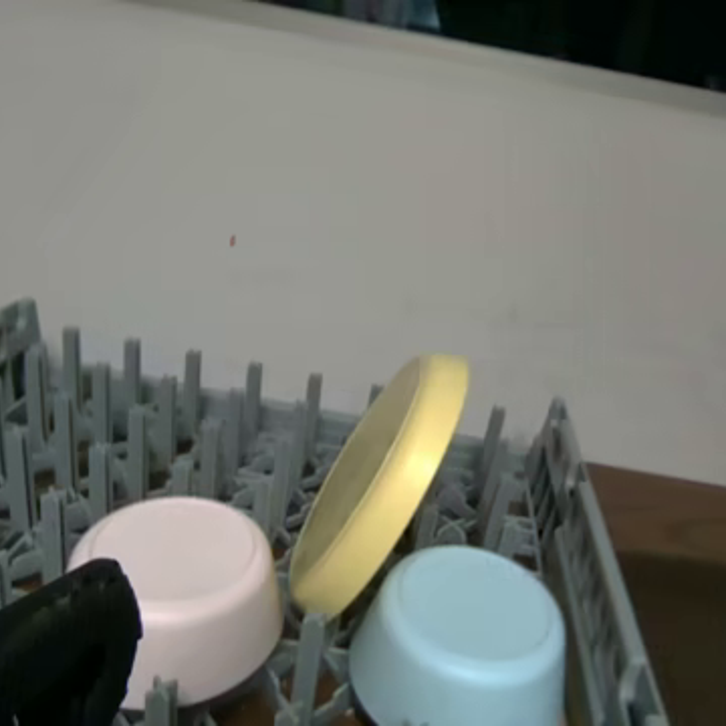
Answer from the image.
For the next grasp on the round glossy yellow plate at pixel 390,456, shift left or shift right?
left
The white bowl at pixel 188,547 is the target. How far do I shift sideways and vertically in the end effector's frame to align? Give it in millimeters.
123 to the left; 164 down
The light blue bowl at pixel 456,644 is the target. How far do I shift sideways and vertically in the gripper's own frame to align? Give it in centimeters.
1.6 to the right; 18.4 down
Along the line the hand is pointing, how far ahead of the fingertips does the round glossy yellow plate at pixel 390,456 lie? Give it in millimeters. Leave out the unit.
207
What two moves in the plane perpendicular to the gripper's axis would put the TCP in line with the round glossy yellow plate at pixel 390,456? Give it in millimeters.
17 to the left; 116 down
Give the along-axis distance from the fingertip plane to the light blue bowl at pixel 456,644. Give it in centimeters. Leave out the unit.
14.9
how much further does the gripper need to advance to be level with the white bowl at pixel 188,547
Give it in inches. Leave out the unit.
7.6
